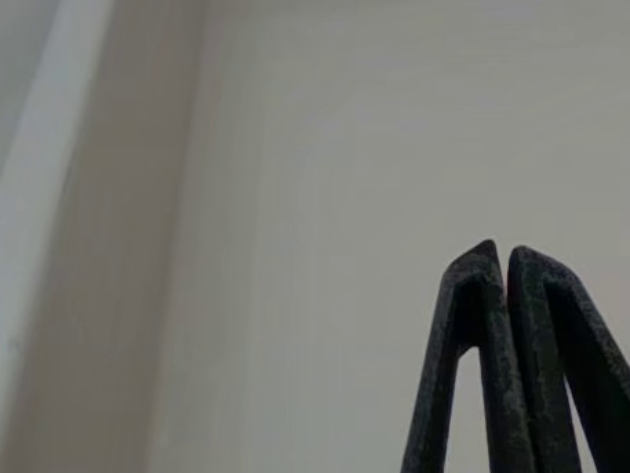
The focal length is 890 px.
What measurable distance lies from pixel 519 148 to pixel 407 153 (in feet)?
0.114

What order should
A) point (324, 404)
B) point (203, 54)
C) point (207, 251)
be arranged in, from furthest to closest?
point (203, 54) → point (207, 251) → point (324, 404)

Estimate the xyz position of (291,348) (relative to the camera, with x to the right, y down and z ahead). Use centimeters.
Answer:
(-0.6, 3.0, 23.7)

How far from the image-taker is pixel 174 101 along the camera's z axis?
0.967 feet

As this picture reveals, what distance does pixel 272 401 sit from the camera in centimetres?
22.7

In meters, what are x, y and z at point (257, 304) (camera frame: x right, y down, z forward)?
(-0.015, 0.019, 0.249)

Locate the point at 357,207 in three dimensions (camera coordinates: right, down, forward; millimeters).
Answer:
(13, -8, 267)

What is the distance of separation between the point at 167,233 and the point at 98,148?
1.83 inches

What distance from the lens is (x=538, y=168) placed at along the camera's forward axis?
0.869 ft

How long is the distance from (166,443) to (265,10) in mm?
181

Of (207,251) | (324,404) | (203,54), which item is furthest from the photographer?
(203,54)

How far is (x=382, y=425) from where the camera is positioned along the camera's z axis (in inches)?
8.49

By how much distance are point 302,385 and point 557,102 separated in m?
0.127

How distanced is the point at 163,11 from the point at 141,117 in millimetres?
50

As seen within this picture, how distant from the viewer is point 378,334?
0.769 feet

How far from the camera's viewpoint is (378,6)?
13.19 inches

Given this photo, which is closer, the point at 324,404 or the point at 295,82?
the point at 324,404

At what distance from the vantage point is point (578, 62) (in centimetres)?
29.5

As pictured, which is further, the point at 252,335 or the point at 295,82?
the point at 295,82

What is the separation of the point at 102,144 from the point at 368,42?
123mm

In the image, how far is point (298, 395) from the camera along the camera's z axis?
8.92 inches

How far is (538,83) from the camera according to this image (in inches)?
11.43

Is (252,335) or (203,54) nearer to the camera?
(252,335)
